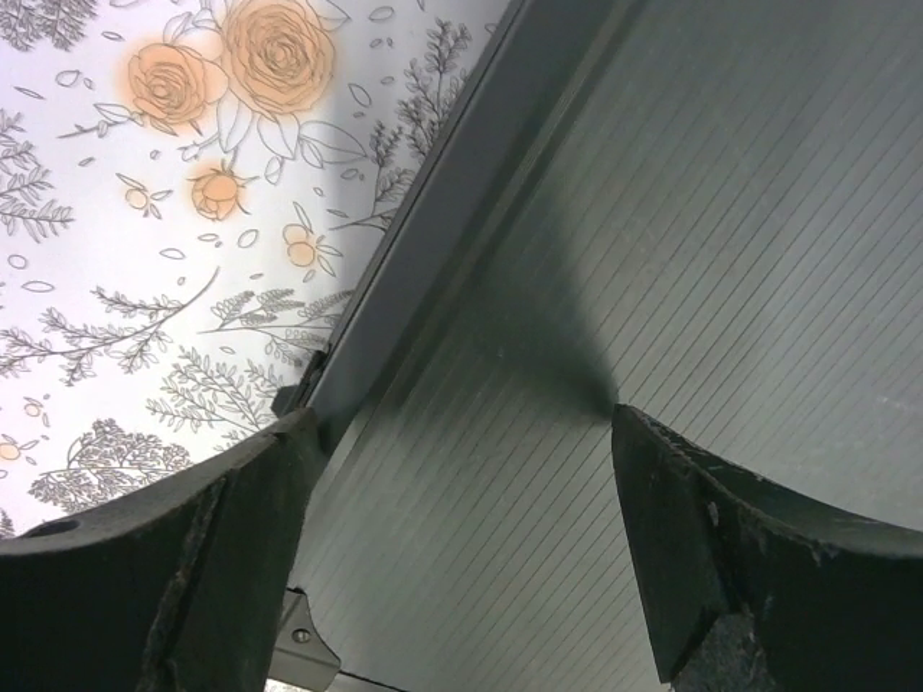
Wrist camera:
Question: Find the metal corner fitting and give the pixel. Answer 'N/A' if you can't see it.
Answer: (303, 640)

